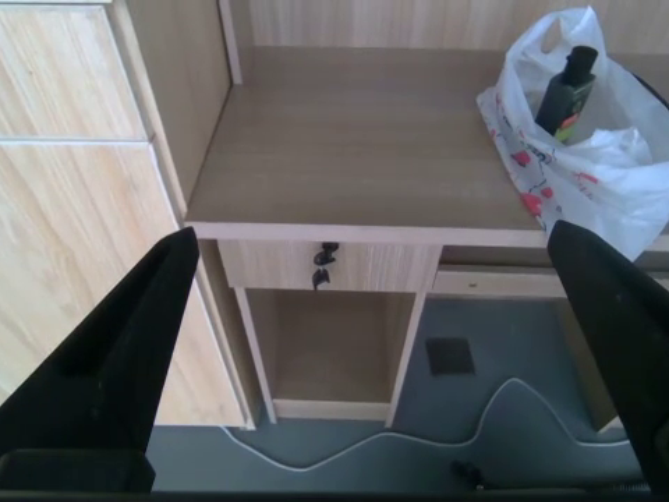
Q1. Tell me if the bag at x=605, y=181 is wider than 10 cm. (Y/N)
A1. Y

Q2. For this image, determine the depth of the bag at x=605, y=181. Tell me briefly.
A2. I'd estimate 45.3 cm.

